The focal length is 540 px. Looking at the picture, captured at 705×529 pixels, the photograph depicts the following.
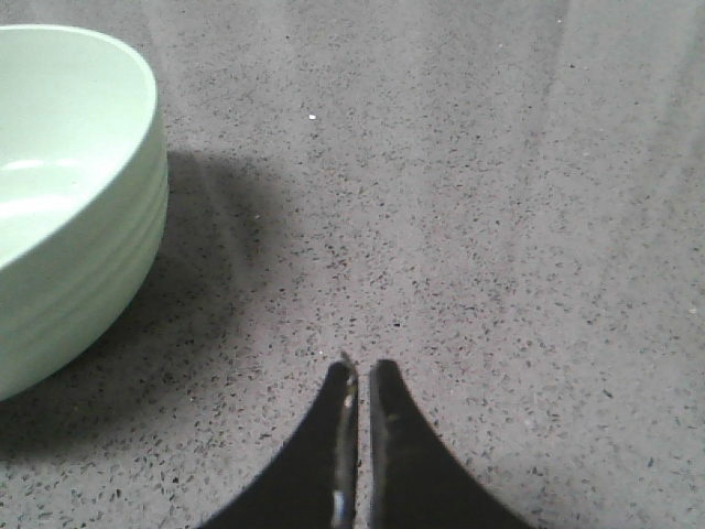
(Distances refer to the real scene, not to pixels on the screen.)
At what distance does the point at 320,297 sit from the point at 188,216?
0.325 ft

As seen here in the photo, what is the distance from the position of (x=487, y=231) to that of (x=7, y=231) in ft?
0.83

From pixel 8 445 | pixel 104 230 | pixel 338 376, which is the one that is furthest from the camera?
pixel 8 445

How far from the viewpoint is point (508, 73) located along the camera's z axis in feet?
1.29

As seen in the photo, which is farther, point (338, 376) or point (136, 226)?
point (136, 226)

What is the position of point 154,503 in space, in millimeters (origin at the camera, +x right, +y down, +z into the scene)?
(-73, 91, 197)

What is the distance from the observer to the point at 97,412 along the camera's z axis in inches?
8.81

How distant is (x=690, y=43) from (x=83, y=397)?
18.09 inches

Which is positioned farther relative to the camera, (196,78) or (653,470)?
(196,78)

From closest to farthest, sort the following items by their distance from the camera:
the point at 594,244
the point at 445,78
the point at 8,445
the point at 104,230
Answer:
the point at 104,230 → the point at 8,445 → the point at 594,244 → the point at 445,78

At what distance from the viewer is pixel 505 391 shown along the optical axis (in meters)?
0.22

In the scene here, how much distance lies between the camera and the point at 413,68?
407mm

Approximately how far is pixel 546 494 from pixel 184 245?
20.7 centimetres

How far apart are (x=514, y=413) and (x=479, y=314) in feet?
0.16

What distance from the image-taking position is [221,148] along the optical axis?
350 mm

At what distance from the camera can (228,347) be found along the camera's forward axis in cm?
24.2

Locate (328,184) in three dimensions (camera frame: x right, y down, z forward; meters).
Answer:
(-0.017, -0.040, 0.318)

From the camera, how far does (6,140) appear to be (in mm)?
283

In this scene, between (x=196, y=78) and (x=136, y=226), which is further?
(x=196, y=78)

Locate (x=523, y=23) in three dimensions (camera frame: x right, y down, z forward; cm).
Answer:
(13.7, -18.9, 44.7)

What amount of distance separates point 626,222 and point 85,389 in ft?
0.89

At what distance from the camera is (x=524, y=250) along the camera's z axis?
27.2cm

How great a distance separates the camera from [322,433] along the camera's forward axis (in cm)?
8.4
